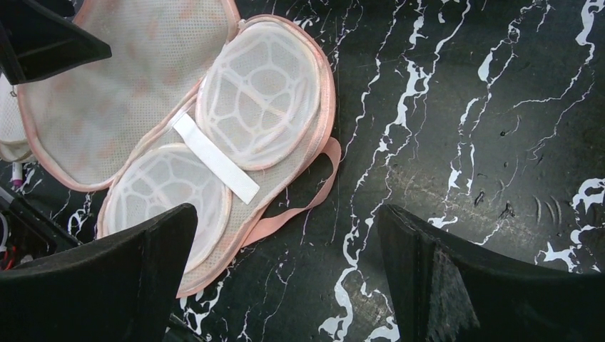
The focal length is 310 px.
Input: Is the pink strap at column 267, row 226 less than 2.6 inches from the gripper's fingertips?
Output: Nope
